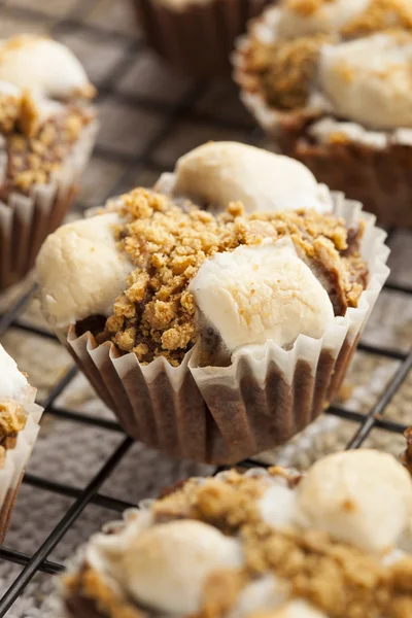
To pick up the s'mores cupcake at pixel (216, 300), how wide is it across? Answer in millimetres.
Best guess: 64 millimetres.
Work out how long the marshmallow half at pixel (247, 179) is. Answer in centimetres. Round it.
Maybe 3 centimetres.
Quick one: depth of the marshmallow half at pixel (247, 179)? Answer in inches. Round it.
Somewhere near 12 inches.
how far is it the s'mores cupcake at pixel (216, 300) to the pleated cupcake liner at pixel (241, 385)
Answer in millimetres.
Roughly 19 millimetres in a straight line.
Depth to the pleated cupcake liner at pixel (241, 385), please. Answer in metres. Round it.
Looks like 0.28 metres.
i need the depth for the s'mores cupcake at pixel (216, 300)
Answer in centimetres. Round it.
Its depth is about 27 centimetres.
